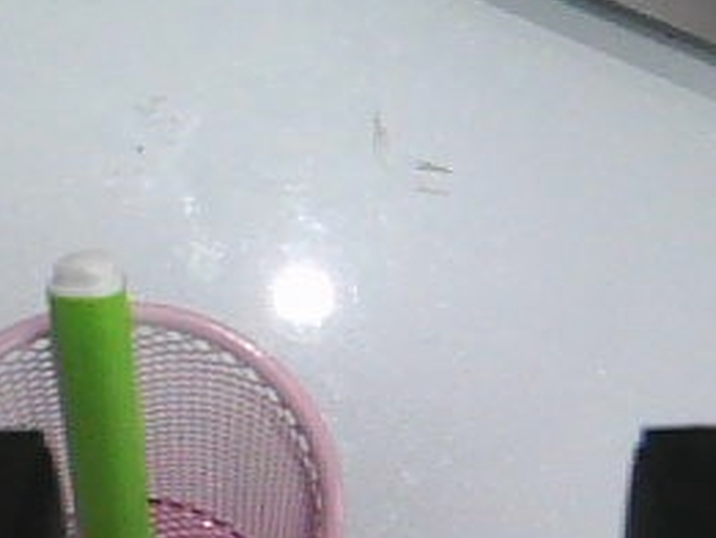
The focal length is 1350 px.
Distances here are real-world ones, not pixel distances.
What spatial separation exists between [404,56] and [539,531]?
166 mm

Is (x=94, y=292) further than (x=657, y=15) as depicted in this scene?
No

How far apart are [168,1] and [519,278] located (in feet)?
0.503

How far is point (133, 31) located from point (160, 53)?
0.044 feet

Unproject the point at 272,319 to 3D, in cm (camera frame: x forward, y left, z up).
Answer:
(39.3, 2.5, -1.5)

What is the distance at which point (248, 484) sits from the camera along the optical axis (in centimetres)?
31.4

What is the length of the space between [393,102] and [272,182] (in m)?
0.051

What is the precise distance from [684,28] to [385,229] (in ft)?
0.423

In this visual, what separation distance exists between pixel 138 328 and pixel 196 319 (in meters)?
0.012

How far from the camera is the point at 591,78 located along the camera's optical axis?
452 millimetres

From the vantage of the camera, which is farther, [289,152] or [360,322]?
[289,152]

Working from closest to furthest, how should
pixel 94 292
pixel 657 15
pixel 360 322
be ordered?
pixel 94 292 < pixel 360 322 < pixel 657 15

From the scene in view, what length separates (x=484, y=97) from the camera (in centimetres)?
44.3

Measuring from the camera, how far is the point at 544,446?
0.380m

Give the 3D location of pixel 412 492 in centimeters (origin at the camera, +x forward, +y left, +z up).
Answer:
(36.9, -1.5, -6.0)

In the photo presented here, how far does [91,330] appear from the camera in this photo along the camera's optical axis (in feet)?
0.846

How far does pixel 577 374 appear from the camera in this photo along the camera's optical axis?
1.289 ft

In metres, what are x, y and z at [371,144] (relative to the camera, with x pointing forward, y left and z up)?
(0.429, -0.004, 0.040)

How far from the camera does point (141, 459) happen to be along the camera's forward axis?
0.897 feet

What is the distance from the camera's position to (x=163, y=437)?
1.027 ft

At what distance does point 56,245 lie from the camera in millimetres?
399

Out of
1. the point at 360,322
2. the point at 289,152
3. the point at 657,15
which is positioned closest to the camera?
the point at 360,322

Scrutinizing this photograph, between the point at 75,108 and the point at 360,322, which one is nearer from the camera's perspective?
the point at 360,322
